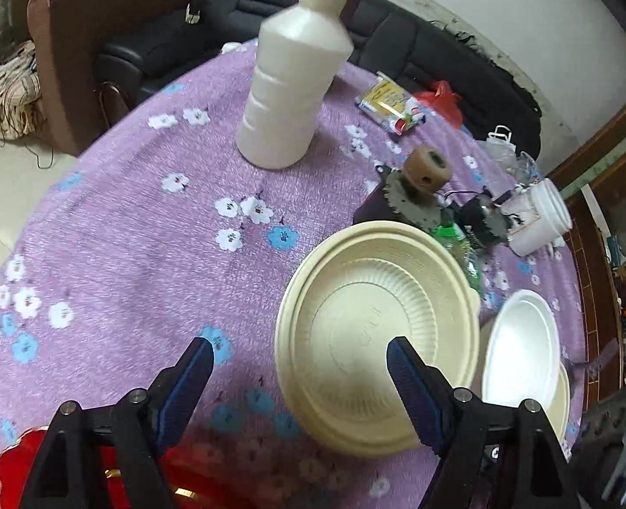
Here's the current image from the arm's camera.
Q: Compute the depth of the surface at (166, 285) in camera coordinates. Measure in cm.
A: About 15.3 cm from the camera.
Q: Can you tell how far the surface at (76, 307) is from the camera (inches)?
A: Maybe 4.7 in.
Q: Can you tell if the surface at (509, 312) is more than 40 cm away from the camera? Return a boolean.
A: false
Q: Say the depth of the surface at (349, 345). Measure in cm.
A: It's 18.0 cm away.
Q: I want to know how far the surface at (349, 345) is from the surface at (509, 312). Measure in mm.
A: 158 mm or so.
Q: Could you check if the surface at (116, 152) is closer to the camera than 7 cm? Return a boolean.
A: false
